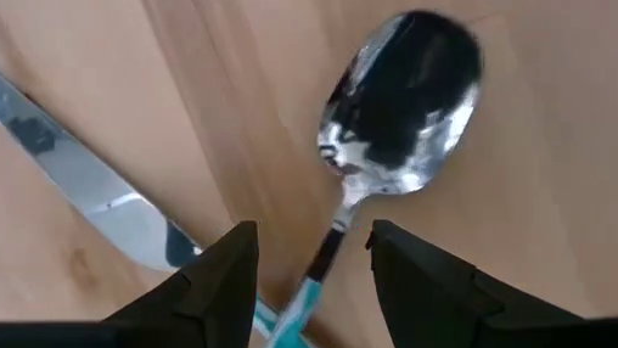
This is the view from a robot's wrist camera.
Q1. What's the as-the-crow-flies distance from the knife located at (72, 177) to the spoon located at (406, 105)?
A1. 9.6 centimeters

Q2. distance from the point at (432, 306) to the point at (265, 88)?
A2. 7.1 centimeters

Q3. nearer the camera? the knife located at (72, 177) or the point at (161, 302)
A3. The point at (161, 302)

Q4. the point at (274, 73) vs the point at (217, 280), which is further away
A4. The point at (274, 73)

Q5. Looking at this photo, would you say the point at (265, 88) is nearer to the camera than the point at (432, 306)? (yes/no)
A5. No

